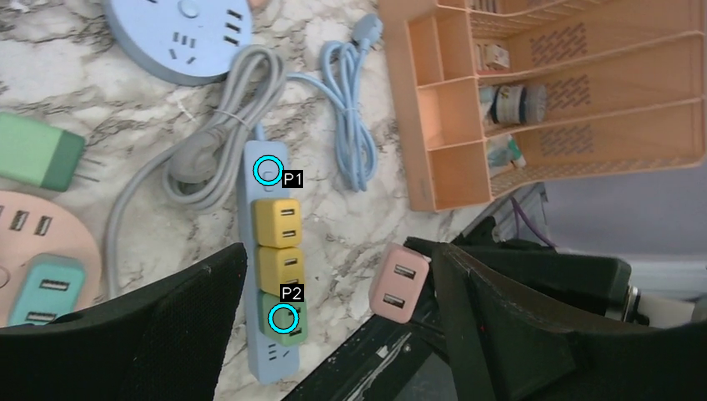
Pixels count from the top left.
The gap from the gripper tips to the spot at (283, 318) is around 7.0 inches.
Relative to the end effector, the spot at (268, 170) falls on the left.
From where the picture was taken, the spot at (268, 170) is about 13.3 inches away.
